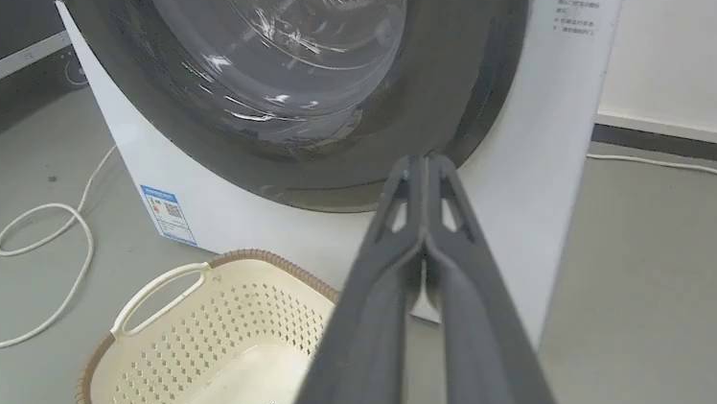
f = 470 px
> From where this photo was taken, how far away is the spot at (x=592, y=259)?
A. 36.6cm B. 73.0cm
B. 73.0cm
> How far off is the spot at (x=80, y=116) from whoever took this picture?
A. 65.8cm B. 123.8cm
B. 123.8cm
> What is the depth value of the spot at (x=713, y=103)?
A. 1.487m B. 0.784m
B. 0.784m
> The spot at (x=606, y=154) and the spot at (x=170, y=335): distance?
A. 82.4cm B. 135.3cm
A. 82.4cm
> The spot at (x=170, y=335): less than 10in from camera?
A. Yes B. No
B. No
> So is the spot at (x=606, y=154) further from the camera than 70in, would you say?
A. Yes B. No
B. No
